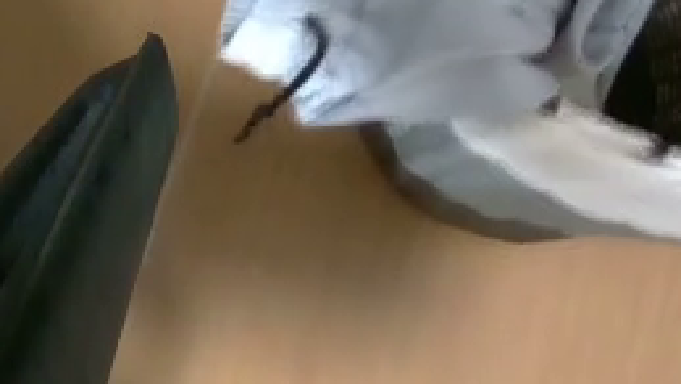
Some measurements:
In terms of distance from the camera, does point (187, 38) exceed point (521, 96)? Answer in JSON.
Answer:
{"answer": true}
What's the depth to point (411, 185)? (Unit: millimeters) No need to be exact. Answer in JSON.
Answer:
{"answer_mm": 664}
Please report the distance between the lens and point (653, 274). (Unit: millimeters) No need to be exact. Answer in JSON.
Answer:
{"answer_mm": 788}
